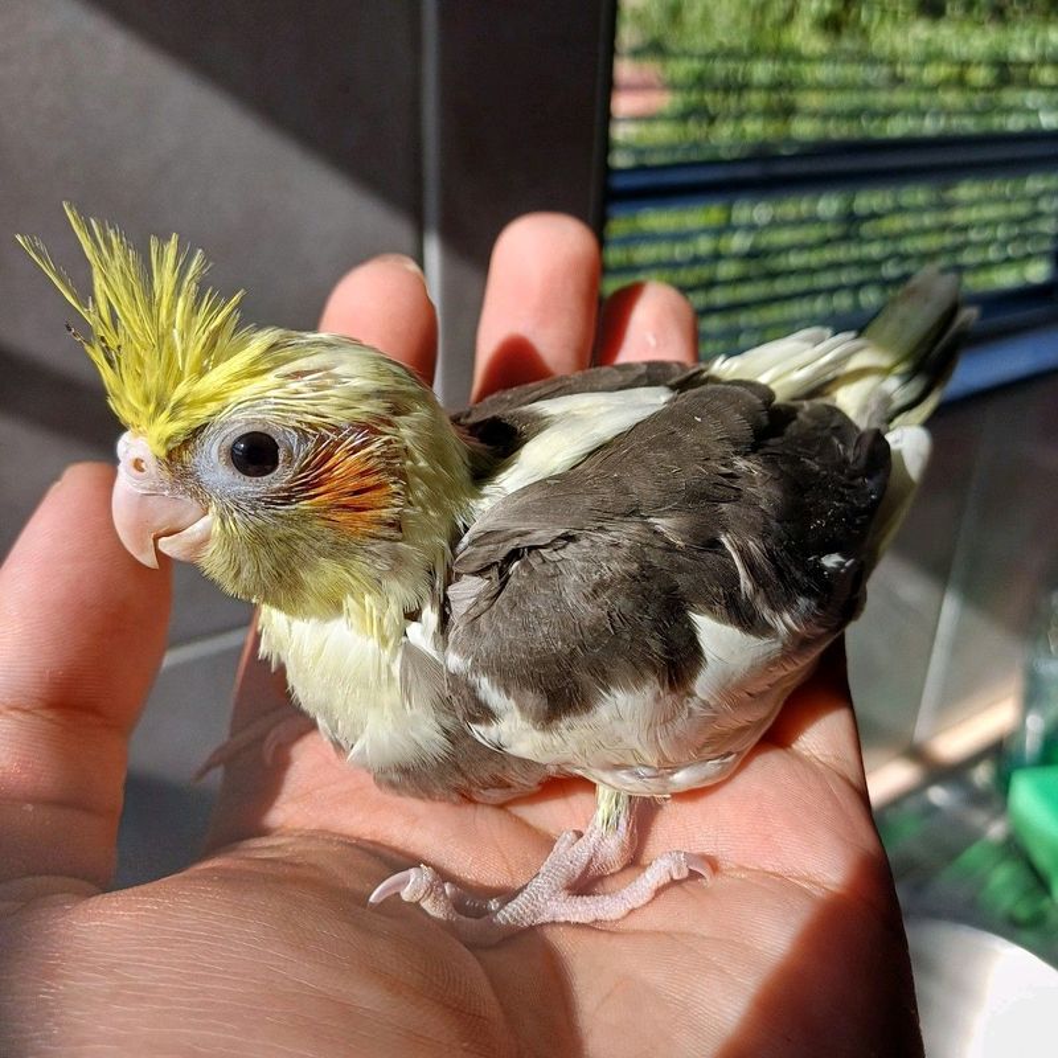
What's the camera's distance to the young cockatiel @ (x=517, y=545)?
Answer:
about 7.2 inches
